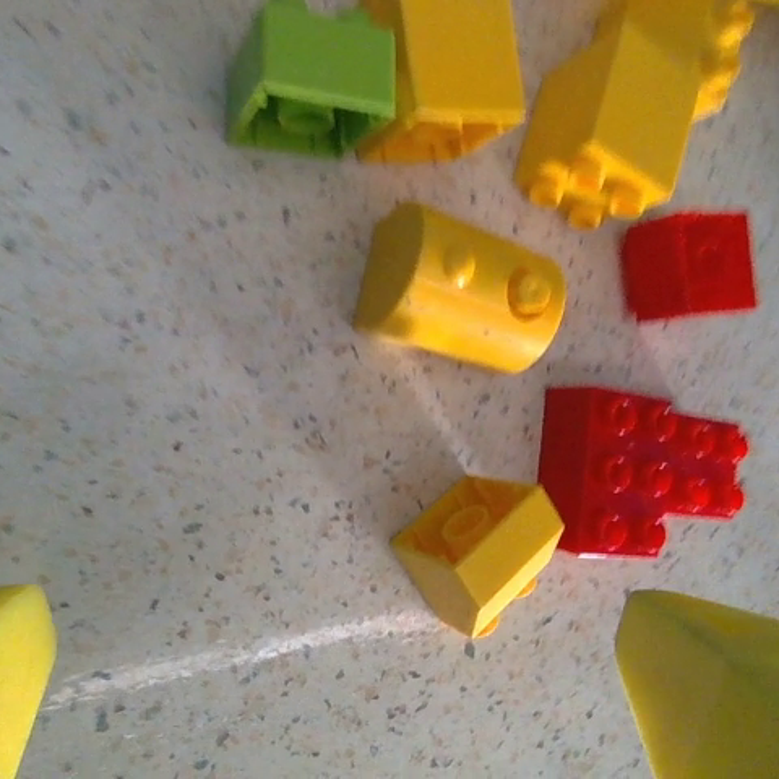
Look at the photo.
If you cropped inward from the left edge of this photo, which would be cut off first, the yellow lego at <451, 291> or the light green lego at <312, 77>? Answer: the light green lego
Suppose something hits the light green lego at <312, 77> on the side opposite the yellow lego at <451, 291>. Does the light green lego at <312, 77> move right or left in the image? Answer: right
